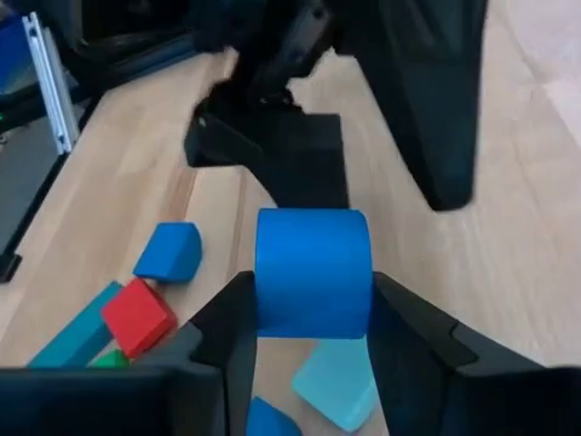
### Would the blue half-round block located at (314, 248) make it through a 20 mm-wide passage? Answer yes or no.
No

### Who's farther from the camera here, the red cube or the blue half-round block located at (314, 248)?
The red cube

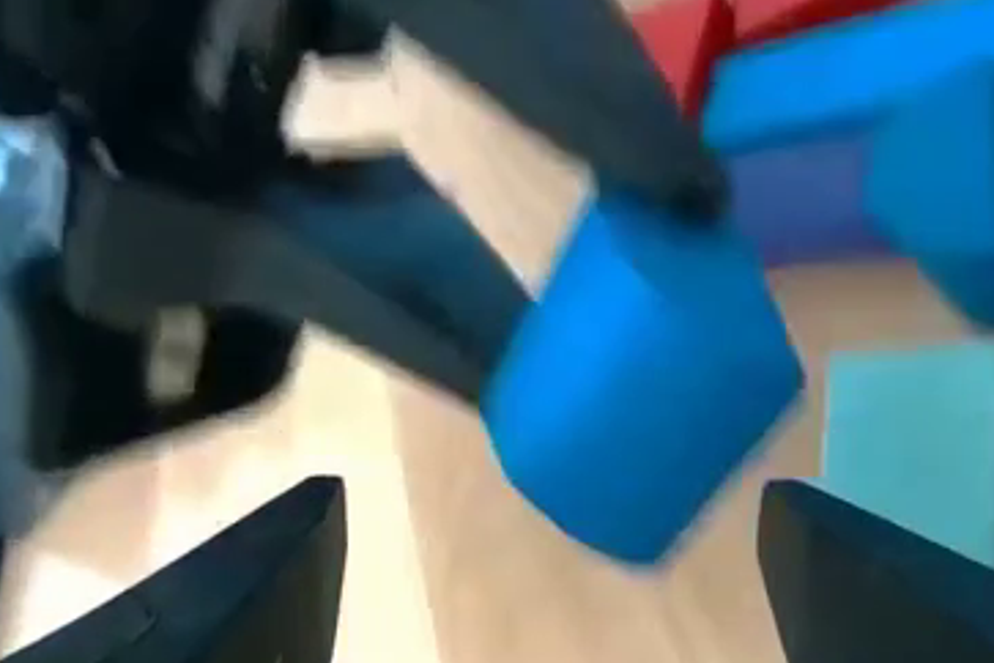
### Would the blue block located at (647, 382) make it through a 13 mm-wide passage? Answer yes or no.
No

